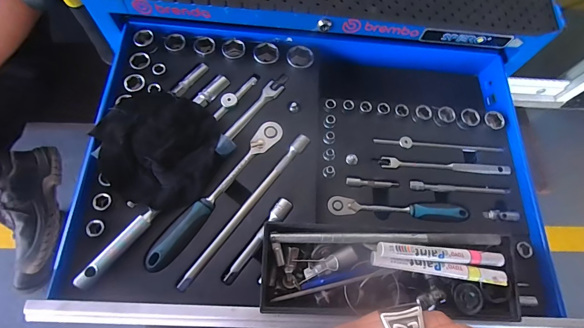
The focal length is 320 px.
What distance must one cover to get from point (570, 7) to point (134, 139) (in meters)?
2.25

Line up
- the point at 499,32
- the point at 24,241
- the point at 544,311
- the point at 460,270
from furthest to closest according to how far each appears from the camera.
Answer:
the point at 24,241 → the point at 499,32 → the point at 544,311 → the point at 460,270

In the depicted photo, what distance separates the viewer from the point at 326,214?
0.41 meters

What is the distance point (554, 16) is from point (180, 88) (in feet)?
1.78

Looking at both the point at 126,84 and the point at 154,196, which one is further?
the point at 126,84

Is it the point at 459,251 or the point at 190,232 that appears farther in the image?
the point at 190,232

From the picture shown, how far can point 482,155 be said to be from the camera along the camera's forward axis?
0.47 meters

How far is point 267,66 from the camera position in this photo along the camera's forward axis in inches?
18.94

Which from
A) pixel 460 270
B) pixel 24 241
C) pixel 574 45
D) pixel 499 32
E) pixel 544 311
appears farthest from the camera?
pixel 574 45

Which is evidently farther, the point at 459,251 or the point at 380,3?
the point at 380,3

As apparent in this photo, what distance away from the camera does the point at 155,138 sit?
0.41m

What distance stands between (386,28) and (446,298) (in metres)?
0.36

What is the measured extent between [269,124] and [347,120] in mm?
112

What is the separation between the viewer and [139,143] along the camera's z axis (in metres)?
0.40

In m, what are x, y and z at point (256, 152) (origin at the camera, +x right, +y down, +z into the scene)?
(-0.049, -0.016, 0.431)

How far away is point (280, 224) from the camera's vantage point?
0.35 meters

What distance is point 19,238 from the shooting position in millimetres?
719

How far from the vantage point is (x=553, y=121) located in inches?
62.45

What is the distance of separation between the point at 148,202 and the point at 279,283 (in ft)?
0.60

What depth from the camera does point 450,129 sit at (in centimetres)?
46.9

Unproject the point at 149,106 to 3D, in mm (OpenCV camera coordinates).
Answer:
(-190, -77, 422)

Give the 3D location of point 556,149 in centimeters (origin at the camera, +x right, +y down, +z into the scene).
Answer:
(141.2, -7.9, 168.3)

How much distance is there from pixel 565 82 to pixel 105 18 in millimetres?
1821
